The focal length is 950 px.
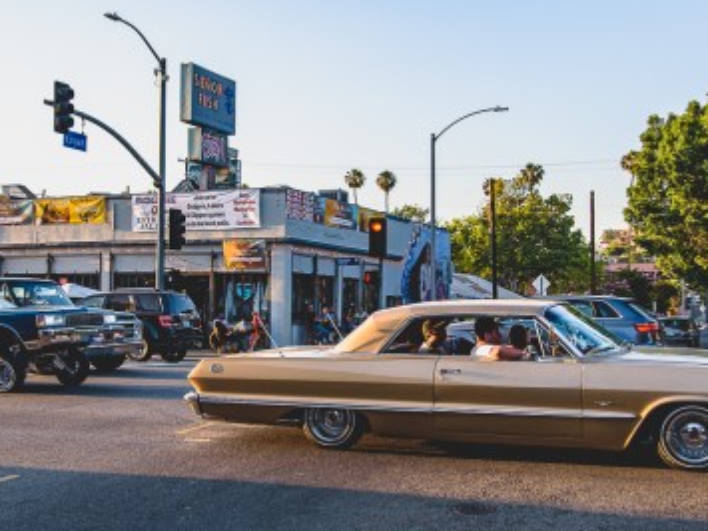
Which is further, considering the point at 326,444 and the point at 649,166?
the point at 649,166

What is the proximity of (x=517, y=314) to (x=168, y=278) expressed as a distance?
87.5 ft

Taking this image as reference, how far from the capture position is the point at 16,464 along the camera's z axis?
8413 millimetres

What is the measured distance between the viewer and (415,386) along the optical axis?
8.60 metres

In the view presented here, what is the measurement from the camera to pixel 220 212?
33.1 m

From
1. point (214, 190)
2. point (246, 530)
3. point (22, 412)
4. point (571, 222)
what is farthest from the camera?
point (571, 222)

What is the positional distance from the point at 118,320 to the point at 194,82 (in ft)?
74.7

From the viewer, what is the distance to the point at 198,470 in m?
8.12

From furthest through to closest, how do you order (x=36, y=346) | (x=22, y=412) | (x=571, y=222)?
1. (x=571, y=222)
2. (x=36, y=346)
3. (x=22, y=412)

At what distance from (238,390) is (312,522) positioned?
3037 millimetres

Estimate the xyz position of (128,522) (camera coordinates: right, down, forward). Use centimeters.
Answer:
(-155, 176, 639)

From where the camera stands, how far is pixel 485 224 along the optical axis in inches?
2511

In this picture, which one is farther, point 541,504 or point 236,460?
point 236,460

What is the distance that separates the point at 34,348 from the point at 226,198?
63.8ft

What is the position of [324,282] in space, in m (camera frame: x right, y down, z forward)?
(-1.14, 0.64, 35.32)

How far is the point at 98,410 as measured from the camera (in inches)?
469

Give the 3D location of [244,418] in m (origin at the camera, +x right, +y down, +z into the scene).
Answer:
(-1.09, 1.51, 9.28)

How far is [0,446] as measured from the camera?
9.34 meters

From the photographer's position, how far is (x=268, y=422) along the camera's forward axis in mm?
9256

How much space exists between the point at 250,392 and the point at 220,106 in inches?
1187

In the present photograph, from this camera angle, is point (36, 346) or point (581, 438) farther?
point (36, 346)

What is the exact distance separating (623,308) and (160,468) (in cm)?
1225

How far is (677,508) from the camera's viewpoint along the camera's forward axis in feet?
22.3
